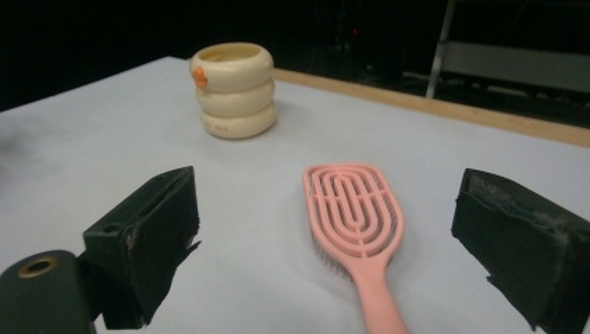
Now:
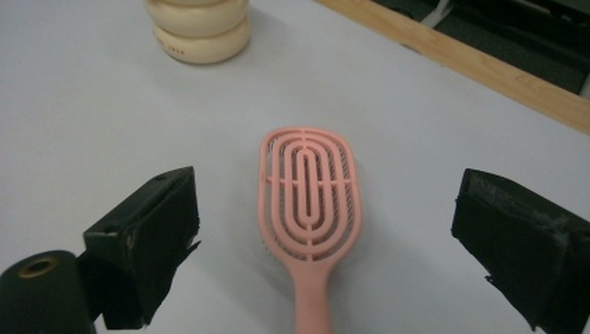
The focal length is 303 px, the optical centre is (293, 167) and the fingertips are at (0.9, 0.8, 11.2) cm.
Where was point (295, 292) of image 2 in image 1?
[357, 285]
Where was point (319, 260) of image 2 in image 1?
[373, 256]
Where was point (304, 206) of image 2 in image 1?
[349, 214]
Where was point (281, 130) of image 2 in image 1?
[317, 166]
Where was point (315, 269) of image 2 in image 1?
[371, 263]
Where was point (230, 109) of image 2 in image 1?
[268, 165]
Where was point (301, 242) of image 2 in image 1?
[353, 243]
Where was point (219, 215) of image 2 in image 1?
[272, 241]
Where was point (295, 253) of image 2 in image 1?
[350, 252]
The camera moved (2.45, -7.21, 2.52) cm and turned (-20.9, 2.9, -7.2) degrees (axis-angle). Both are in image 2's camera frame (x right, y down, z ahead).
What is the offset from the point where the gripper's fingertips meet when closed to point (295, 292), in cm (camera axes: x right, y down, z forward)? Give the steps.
In image 1: (357, 285)
Lens distortion: small
Without the rotation = (357, 285) rotated by (20.9, -2.9, 7.2) degrees = (330, 174)
Parallax in y = 174 - 292 = -118 px
Pixels from centre = 174 - 167 = 7 px
Depth = (focal length * move down - pixels from centre * move ahead) / parallax = (303 * (-7.21) - 7 * 2.52) / (-118) = (-2184.63 - 17.64) / (-118) = -2202.27 / (-118) = 18.7 cm
Right of the camera = (x - centre x) * depth / focal length = (295 - 293) * 18.7 / 303 = 0.1 cm
Down from the camera = (y - centre y) * depth / focal length = (292 - 167) * 18.7 / 303 = 7.7 cm
Offset = (right, down, depth) - fingertips = (0.1, 7.7, 18.7) - (0.9, 0.8, 11.2) = (-0.8, 6.9, 7.5) cm
Between the fingers? no
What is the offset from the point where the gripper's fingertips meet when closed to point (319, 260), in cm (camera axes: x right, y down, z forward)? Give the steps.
In image 1: (373, 256)
Lens distortion: small
Without the rotation = (373, 256) rotated by (20.9, -2.9, 7.2) degrees = (349, 151)
Parallax in y = 151 - 260 = -109 px
Pixels from centre = 151 - 167 = -16 px
Depth = (focal length * move down - pixels from centre * move ahead) / parallax = (303 * (-7.21) - (-16) * 2.52) / (-109) = (-2184.63 - (-40.32)) / (-109) = -2144.31 / (-109) = 19.7 cm
Right of the camera = (x - centre x) * depth / focal length = (319 - 293) * 19.7 / 303 = 1.7 cm
Down from the camera = (y - centre y) * depth / focal length = (260 - 167) * 19.7 / 303 = 6.0 cm
Offset = (right, down, depth) - fingertips = (1.7, 6.0, 19.7) - (0.9, 0.8, 11.2) = (0.8, 5.2, 8.5) cm
Between the fingers? no
